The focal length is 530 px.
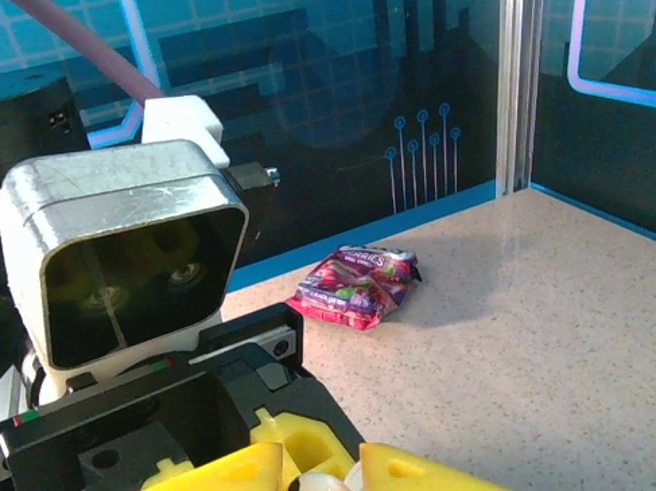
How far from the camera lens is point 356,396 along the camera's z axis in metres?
0.47

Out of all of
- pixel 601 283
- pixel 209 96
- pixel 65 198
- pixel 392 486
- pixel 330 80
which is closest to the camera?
pixel 392 486

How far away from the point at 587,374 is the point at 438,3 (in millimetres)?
497

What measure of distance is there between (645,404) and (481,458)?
14.6 centimetres

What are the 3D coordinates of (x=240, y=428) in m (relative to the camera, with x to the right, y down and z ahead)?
(-0.023, 0.048, 0.134)

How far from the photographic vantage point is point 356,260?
0.60 metres

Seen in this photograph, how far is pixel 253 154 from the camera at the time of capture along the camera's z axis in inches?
26.52

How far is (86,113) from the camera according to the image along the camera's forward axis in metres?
0.58

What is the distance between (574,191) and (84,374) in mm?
776

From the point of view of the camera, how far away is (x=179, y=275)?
114 millimetres

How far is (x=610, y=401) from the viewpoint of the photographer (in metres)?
0.43

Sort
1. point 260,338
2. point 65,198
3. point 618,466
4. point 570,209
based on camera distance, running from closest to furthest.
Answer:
point 65,198, point 260,338, point 618,466, point 570,209

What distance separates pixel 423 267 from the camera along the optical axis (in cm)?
65.0

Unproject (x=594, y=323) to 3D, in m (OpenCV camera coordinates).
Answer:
(0.263, 0.077, 0.520)

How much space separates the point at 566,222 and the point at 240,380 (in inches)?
25.86

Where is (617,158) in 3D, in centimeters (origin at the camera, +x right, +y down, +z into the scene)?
(37.5, -11.3, 69.6)

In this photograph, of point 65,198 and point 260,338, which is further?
point 260,338

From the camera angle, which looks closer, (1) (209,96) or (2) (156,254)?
(2) (156,254)

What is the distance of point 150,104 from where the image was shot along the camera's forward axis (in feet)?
0.45

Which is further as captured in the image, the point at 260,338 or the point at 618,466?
the point at 618,466

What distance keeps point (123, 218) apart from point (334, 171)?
649 millimetres

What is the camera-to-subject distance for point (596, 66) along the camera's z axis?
686 millimetres

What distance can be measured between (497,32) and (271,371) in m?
0.74
